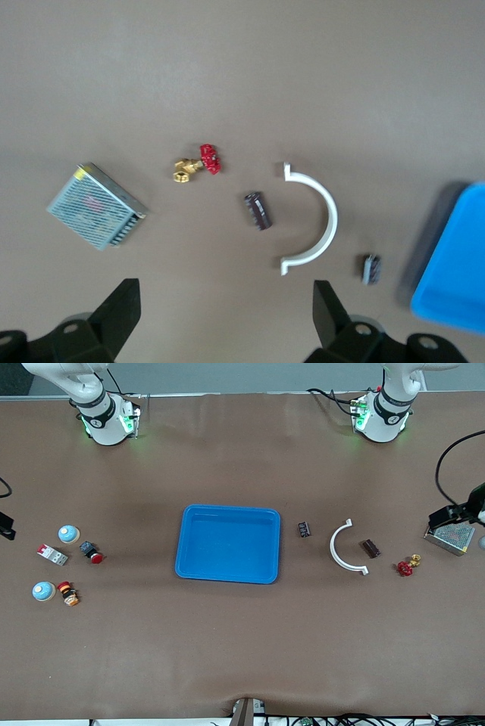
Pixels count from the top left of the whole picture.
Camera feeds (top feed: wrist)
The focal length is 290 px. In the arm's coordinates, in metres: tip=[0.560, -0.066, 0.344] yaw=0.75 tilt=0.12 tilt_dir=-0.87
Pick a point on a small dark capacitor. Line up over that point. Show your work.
Small dark capacitor: pixel (370, 269)
Spot straight below the gripper: (240, 180)
Error right in the image ≈ 0.227 m
Error up in the image ≈ -0.162 m
Image right, in the arm's axes = (cos(yaw), sin(yaw)) = (cos(0.75), sin(0.75)) = (0.732, 0.682)
Image up, in the arm's axes = (-sin(yaw), cos(yaw)) = (-0.682, 0.732)
Move = error right * image right + error up * image up = 0.227 * (0.732, 0.682) + (-0.162) * (-0.682, 0.732) = (0.277, 0.036) m
Target = tip + move = (0.560, -0.066) + (0.277, 0.036) = (0.837, -0.030) m
Distance to move = sqrt(0.277^2 + 0.036^2) = 0.279 m
Lined up already (within 0.02 m)? 0.279 >= 0.02, so no
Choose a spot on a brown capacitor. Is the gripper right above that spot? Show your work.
Brown capacitor: pixel (258, 211)
Spot straight below the gripper: (240, 180)
Error right in the image ≈ 0.032 m
Error up in the image ≈ -0.051 m
Image right, in the arm's axes = (cos(yaw), sin(yaw)) = (cos(0.75), sin(0.75)) = (0.732, 0.682)
Image up, in the arm's axes = (-sin(yaw), cos(yaw)) = (-0.682, 0.732)
Move = error right * image right + error up * image up = 0.032 * (0.732, 0.682) + (-0.051) * (-0.682, 0.732) = (0.058, -0.016) m
Target = tip + move = (0.560, -0.066) + (0.058, -0.016) = (0.618, -0.082) m
Distance to move = sqrt(0.058^2 + (-0.016)^2) = 0.060 m
Lined up (within 0.02 m)? 0.060 >= 0.02, so no
